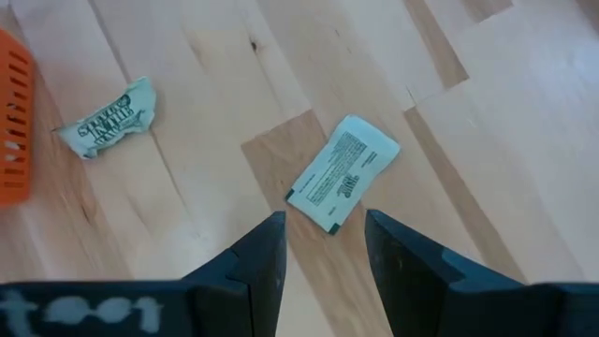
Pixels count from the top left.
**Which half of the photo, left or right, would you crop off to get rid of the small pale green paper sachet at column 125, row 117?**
left

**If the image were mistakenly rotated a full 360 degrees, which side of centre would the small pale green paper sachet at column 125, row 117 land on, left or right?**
left

